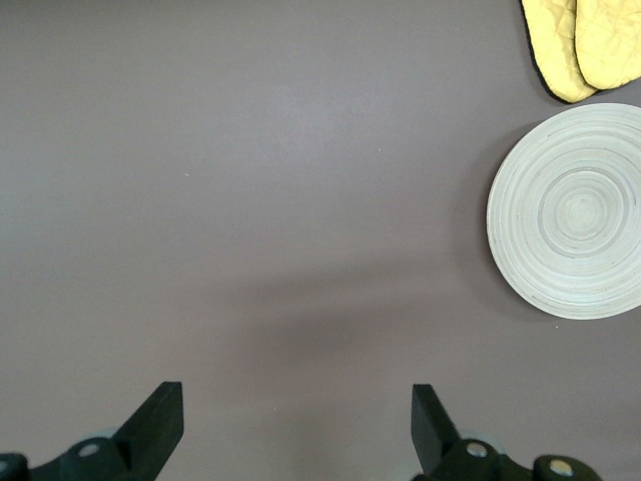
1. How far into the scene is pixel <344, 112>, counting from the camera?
21.4 inches
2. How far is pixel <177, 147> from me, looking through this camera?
21.7 inches
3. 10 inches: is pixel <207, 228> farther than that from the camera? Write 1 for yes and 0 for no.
1
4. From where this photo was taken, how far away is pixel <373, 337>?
23.3 inches
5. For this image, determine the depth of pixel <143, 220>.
22.3 inches
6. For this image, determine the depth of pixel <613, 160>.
21.2 inches
